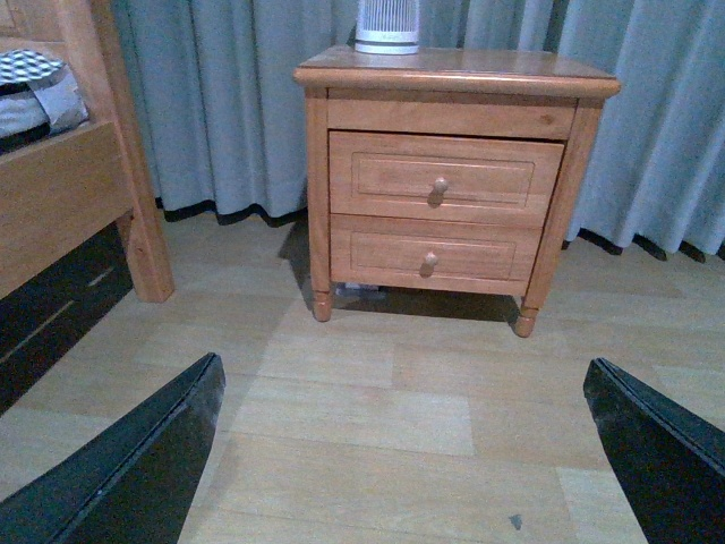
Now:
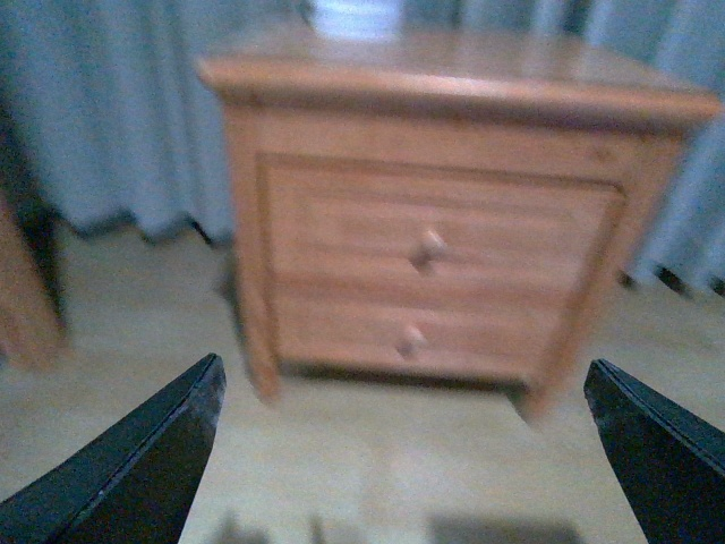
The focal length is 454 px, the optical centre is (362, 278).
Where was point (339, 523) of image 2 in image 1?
out of view
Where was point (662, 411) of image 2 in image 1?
on the gripper
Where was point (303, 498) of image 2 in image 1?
out of view
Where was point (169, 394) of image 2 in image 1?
on the gripper
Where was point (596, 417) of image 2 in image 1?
on the gripper
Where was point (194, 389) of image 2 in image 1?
on the gripper
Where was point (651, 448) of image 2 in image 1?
on the gripper
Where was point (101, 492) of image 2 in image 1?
on the gripper
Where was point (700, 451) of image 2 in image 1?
on the gripper
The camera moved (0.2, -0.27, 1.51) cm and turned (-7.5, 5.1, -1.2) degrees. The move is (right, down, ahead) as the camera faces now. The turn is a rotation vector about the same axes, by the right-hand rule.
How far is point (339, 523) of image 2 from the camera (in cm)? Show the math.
Match in image 1: out of view, so can't triangulate
Depth by eye ≈ 54.7 cm
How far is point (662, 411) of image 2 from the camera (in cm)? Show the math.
Match in image 1: it moves with the camera, so can't triangulate
Depth by eye ≈ 8.1 cm
